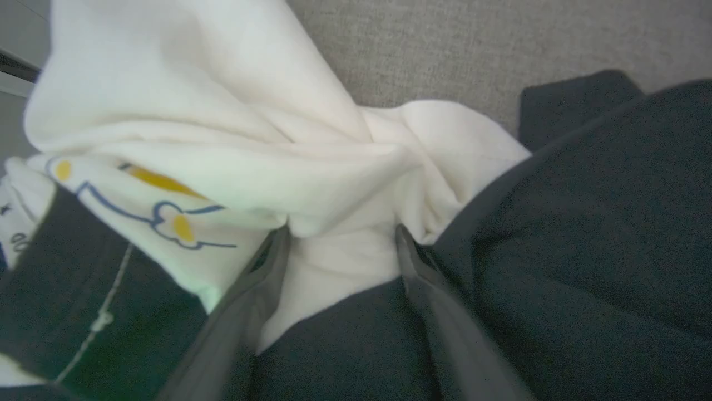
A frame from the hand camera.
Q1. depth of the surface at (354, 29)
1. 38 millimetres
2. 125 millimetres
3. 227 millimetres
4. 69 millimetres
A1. 2

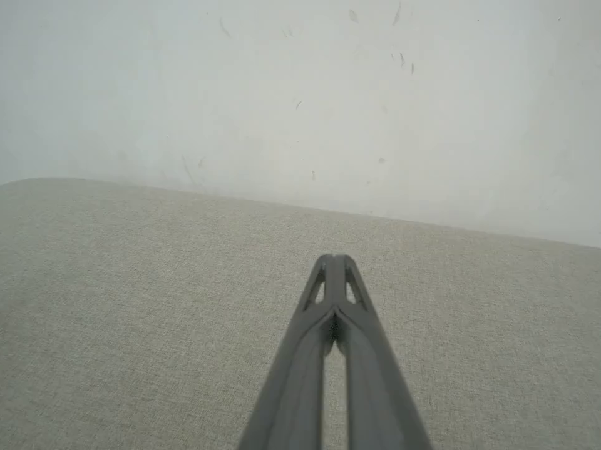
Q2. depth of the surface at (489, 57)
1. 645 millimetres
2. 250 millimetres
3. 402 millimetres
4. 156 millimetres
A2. 3

